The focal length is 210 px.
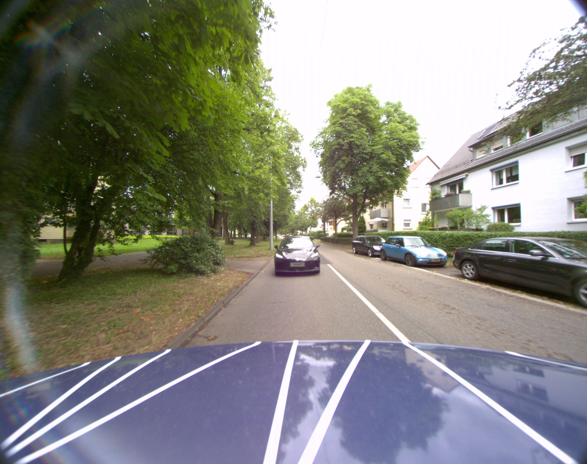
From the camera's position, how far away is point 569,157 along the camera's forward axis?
38.5 ft

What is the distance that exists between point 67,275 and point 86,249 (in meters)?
0.79

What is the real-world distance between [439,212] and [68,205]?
83.4 ft

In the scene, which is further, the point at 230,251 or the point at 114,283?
the point at 230,251

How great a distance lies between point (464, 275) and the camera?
6.91m

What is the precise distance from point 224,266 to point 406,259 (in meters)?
8.33

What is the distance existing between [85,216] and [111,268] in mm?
5809

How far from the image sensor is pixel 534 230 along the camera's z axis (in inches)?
517

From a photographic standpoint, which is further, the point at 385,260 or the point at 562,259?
the point at 385,260

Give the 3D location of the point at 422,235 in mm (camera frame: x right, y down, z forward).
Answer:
(7819, 196, 12736)

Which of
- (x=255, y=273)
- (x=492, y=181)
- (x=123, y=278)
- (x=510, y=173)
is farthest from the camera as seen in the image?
(x=510, y=173)

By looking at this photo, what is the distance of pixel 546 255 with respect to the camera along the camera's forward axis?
5.74 meters

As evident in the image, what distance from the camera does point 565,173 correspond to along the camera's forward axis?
11.6 metres

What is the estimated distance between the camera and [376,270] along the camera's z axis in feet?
31.1

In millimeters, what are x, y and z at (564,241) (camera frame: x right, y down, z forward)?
(8328, 297, 6393)

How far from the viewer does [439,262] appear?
359 inches

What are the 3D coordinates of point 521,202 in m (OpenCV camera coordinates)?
(15.10, -1.96, 13.82)

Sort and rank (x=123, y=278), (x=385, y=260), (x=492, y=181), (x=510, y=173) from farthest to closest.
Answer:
(x=510, y=173)
(x=492, y=181)
(x=385, y=260)
(x=123, y=278)

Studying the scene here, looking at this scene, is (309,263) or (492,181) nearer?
(309,263)

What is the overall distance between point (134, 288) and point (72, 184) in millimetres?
3021

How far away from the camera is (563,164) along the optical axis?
38.8 feet

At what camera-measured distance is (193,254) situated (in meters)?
7.91

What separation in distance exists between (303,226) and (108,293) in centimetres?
6360
